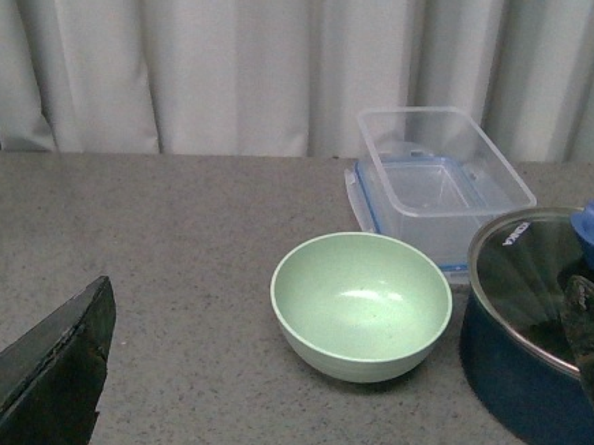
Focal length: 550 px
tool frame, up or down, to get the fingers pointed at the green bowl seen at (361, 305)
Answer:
Down.
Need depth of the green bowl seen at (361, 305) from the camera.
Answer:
Roughly 0.463 m.
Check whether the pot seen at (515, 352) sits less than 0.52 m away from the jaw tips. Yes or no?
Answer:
Yes.
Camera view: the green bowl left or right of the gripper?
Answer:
Right.
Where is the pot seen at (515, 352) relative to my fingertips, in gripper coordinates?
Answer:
Right: 0.138 m, down: 0.202 m, forward: 0.162 m.
